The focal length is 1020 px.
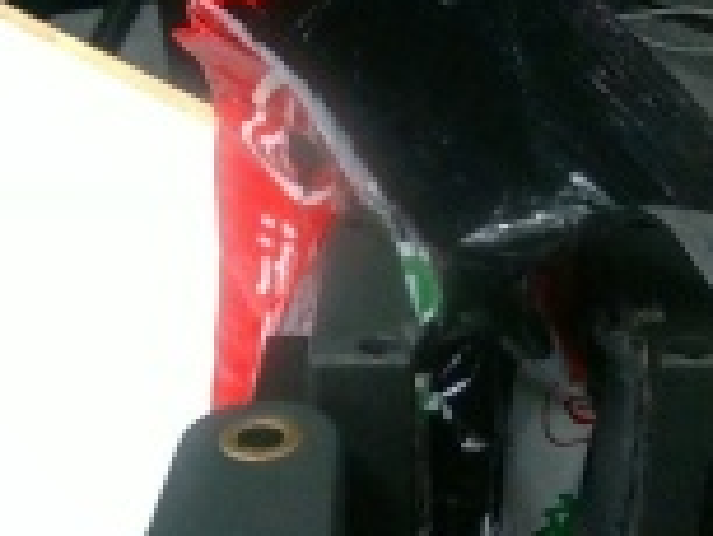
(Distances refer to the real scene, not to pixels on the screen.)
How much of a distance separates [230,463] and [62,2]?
171.2 cm

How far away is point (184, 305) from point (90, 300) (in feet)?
0.140

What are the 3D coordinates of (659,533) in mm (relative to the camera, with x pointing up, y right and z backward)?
(-21, 24, -79)

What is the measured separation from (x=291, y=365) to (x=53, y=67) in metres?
0.587

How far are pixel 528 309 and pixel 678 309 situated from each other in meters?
0.012

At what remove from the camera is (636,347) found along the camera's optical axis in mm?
77

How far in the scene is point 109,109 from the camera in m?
0.591

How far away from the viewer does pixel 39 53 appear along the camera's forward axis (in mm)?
645

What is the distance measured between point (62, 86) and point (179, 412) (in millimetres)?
283

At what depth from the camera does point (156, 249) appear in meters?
0.492

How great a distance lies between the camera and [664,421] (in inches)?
2.98

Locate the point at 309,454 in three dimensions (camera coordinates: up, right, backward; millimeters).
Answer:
(-13, -3, -70)

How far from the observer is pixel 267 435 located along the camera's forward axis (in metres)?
0.073

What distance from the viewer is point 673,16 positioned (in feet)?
6.727

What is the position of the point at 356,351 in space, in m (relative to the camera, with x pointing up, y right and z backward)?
(-0.006, 0.000, -0.078)

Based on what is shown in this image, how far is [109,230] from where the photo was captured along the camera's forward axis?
19.80 inches

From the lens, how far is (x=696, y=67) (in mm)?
1897
